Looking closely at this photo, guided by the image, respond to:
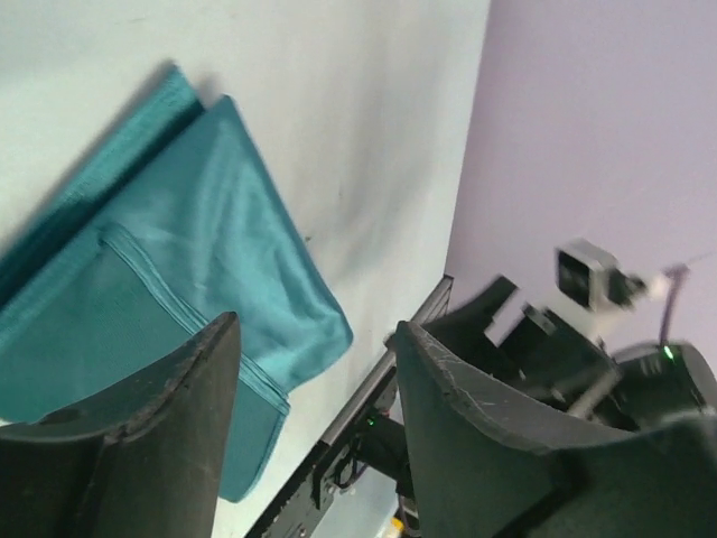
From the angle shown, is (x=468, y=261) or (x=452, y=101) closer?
(x=452, y=101)

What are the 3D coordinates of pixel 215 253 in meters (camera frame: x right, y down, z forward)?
(-0.077, -0.008, 0.255)

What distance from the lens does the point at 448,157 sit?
0.588 metres

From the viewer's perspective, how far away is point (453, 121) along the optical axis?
56.1 centimetres

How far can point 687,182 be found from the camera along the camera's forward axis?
57.9 cm

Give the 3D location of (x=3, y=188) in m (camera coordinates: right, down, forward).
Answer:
(-0.119, -0.027, 0.152)

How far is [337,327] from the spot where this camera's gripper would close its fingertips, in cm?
22.5

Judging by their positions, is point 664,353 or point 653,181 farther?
point 653,181

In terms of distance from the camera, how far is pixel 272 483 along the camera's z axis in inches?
17.00

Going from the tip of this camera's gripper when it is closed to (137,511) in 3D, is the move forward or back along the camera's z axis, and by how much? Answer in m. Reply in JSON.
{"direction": "back", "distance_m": 0.084}

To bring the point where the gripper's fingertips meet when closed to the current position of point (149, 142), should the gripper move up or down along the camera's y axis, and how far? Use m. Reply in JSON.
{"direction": "up", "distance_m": 0.072}

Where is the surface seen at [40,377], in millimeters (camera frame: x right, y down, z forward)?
(-125, 42, 179)

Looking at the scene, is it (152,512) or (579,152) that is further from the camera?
(579,152)

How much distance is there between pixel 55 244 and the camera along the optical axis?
17.5 cm

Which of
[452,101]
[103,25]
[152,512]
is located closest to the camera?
[152,512]

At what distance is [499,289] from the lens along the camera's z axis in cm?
41.8

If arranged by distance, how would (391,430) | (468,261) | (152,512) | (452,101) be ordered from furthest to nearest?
1. (468,261)
2. (391,430)
3. (452,101)
4. (152,512)

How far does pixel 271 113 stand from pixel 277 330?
0.143m

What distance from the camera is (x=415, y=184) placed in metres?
0.512

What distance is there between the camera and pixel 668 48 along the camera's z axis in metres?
0.526

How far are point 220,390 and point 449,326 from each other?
1.033 feet

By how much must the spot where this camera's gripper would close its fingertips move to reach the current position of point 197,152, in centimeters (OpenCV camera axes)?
(-5.9, -7.0, 6.2)

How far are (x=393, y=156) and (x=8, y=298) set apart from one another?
337 mm

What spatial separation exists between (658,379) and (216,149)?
1.165 feet

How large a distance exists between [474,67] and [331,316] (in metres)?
0.370

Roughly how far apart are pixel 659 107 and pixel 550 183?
0.143 m

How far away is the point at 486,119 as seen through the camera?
64.9 centimetres
